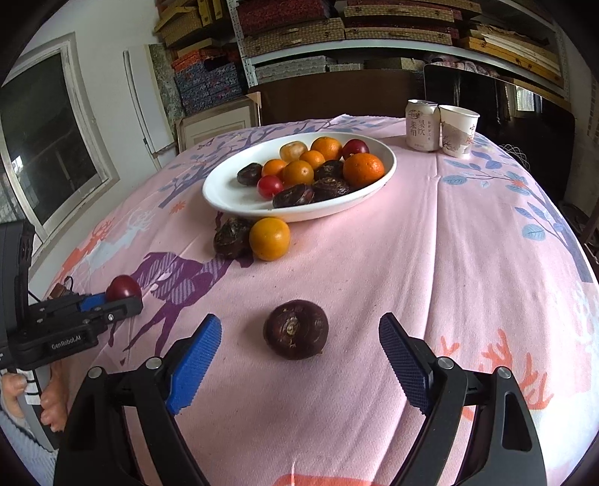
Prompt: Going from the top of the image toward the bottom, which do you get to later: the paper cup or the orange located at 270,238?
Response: The orange

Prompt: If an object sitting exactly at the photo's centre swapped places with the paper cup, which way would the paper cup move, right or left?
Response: Left

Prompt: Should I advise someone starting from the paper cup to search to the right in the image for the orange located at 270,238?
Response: No

